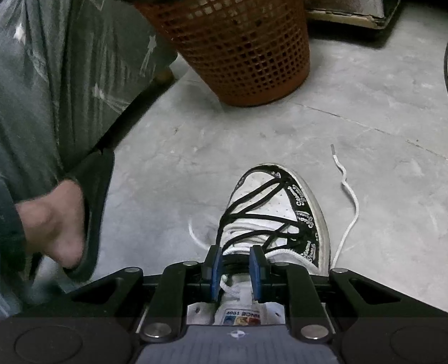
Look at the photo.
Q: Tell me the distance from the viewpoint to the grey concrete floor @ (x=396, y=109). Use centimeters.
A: Approx. 31.2 cm.
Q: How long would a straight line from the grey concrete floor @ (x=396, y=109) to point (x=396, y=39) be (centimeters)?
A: Approx. 20.7 cm.
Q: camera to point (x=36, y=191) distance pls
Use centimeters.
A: Approx. 41.0 cm.
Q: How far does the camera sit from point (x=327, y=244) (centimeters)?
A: Approx. 25.5 cm.
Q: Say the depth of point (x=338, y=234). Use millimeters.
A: Approx. 271 mm.
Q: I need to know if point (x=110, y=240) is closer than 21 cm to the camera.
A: No.
